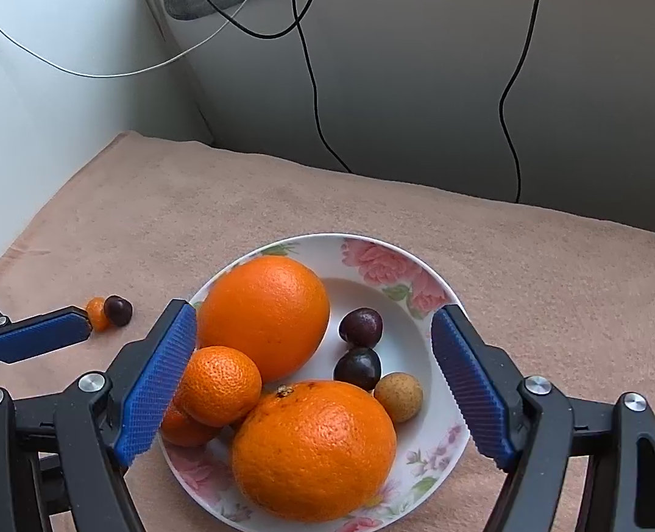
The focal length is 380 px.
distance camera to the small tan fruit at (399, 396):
0.166 m
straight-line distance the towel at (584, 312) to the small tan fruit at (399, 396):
0.127 m
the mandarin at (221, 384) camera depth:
0.142 m
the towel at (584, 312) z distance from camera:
0.189 m
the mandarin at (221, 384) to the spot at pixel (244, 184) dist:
0.221 m
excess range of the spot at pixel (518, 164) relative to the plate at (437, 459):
0.206 m
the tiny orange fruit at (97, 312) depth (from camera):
0.264 m
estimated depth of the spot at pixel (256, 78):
0.442 m
